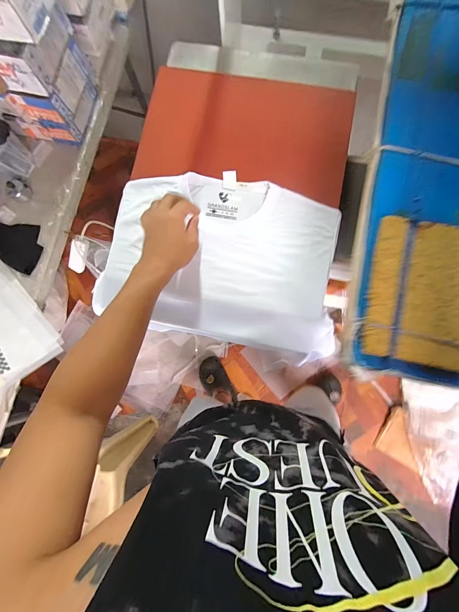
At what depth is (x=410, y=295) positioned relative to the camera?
355mm

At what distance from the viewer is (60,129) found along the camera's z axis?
0.688 m

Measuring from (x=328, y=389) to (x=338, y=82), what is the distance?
3.630 ft

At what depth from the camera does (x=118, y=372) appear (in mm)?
351

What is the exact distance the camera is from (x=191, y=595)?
5.95 inches

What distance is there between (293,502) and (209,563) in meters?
0.104

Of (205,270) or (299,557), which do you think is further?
(205,270)

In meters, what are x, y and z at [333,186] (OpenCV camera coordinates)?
(0.193, -0.221, 0.519)

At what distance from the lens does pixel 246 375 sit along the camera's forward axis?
1379 millimetres

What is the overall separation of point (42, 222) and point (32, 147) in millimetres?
213

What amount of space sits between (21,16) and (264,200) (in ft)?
1.514

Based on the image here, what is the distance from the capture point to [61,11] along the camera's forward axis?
533mm

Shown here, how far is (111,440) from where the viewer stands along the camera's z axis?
40.29 inches

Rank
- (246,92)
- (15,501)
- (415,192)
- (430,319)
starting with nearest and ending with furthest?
(15,501) → (430,319) → (415,192) → (246,92)

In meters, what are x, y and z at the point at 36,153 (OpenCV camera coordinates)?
(-0.497, -0.393, 0.722)

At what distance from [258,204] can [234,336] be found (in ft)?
0.809

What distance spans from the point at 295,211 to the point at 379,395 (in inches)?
45.94

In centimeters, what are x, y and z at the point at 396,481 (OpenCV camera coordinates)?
(75.4, 79.1, 126.5)

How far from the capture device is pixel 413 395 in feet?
4.265

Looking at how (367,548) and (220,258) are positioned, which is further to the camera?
(220,258)

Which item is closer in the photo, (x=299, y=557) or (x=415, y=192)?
(x=299, y=557)

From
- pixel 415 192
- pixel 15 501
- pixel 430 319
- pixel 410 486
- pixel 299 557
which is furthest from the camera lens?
pixel 410 486

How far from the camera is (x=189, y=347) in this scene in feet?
4.552
